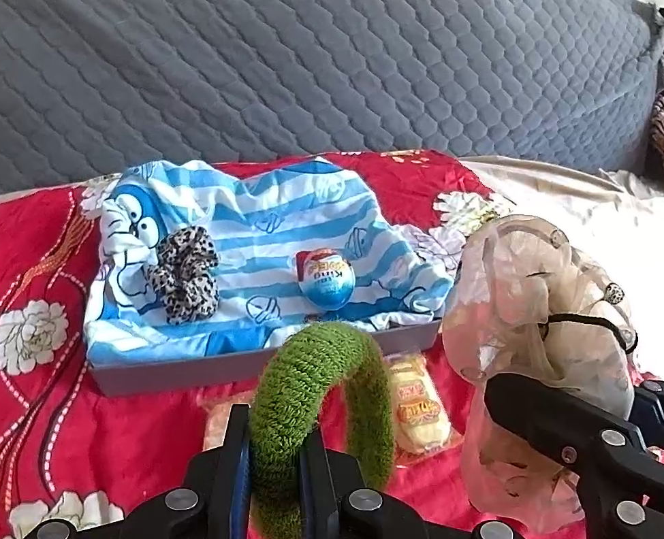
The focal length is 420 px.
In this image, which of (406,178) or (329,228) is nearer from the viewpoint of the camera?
(329,228)

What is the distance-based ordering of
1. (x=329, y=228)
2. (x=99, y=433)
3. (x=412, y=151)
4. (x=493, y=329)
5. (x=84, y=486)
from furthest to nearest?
(x=412, y=151) → (x=329, y=228) → (x=99, y=433) → (x=84, y=486) → (x=493, y=329)

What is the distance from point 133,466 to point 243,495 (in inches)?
9.42

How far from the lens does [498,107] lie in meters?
0.85

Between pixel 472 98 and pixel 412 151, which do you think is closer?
pixel 412 151

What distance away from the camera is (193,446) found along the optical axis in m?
0.28

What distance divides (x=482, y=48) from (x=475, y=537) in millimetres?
924

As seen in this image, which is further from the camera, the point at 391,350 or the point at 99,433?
the point at 391,350

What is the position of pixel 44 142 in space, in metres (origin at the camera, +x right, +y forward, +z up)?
(-0.462, 0.554, 0.224)

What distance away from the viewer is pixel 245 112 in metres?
0.67

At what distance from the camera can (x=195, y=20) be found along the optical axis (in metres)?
0.57

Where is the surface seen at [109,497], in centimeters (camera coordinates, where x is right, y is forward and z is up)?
(-15.6, 23.6, -16.2)

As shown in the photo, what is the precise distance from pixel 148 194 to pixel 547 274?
1.346 ft

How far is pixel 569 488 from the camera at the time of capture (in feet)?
0.34

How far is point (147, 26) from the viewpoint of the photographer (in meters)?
0.54

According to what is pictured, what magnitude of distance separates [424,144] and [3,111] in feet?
2.58

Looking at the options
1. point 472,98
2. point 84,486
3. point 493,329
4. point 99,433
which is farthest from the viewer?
point 472,98

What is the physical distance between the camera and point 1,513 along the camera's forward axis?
0.19 metres

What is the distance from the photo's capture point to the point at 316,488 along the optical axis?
8.0 cm

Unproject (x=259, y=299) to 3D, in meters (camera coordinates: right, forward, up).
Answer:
(-0.070, 0.401, -0.029)

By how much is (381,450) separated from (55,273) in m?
0.41

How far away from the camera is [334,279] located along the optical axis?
380mm

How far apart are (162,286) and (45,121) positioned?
0.44 m
